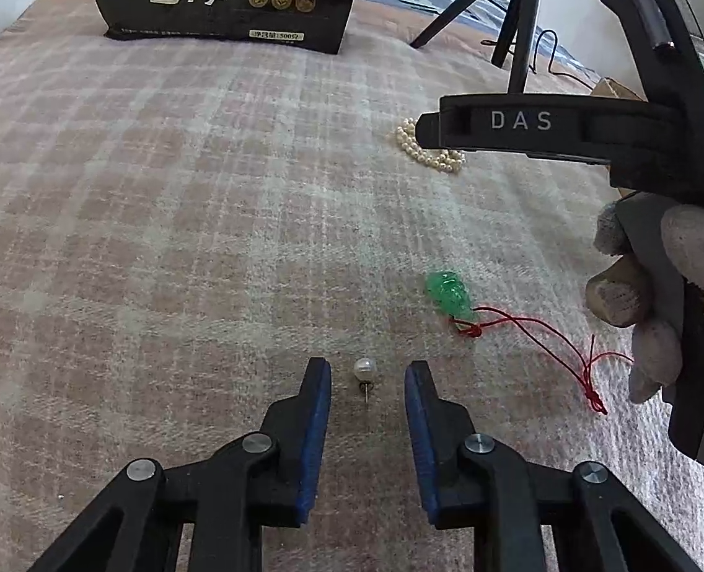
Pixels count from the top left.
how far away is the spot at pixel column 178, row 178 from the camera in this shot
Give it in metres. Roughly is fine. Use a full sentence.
The spot at pixel column 178, row 178 lies at roughly 0.17 m from the camera.

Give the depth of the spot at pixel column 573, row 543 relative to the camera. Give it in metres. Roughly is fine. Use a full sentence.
The range from the camera to the spot at pixel column 573, row 543 is 0.05 m.

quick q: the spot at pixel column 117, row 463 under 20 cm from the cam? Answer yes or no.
Yes.

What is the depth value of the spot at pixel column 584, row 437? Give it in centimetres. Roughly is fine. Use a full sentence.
In camera coordinates, the spot at pixel column 584, row 437 has a depth of 14 cm.

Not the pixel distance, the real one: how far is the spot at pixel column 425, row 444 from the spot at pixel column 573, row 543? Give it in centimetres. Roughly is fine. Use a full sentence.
The Euclidean distance from the spot at pixel column 425, row 444 to the spot at pixel column 573, row 543 measures 4 cm.

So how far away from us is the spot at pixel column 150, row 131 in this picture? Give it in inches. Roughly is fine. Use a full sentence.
Along the camera's viewing axis, the spot at pixel column 150, row 131 is 7 in out.

